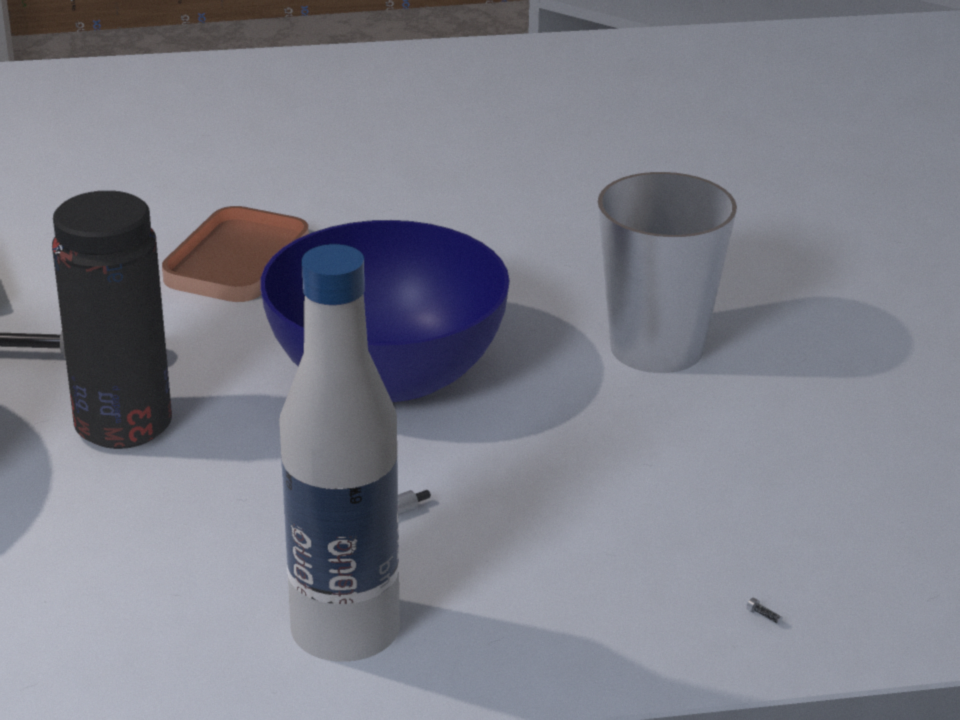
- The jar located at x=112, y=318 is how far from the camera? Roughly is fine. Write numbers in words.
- Four feet
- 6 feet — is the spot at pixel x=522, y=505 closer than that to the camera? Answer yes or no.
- Yes
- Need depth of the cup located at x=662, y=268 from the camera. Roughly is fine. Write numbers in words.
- Four feet
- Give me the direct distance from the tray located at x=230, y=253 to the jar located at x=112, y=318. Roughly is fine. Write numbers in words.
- One foot
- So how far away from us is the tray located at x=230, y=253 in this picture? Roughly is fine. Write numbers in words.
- Five feet
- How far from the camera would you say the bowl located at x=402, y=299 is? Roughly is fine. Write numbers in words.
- Four feet
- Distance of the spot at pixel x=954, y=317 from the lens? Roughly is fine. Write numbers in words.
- Four feet
